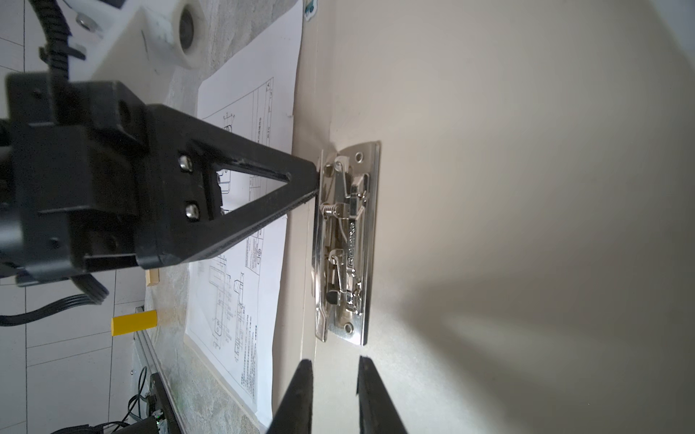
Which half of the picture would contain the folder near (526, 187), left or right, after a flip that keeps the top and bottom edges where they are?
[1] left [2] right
[1] left
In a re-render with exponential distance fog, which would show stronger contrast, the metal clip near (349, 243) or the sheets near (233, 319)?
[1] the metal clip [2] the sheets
[1] the metal clip
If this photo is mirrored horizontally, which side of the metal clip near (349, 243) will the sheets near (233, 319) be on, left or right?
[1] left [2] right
[2] right
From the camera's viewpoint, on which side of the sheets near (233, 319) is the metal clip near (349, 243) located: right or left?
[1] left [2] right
[2] right
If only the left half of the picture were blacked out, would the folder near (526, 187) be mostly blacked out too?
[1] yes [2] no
[2] no
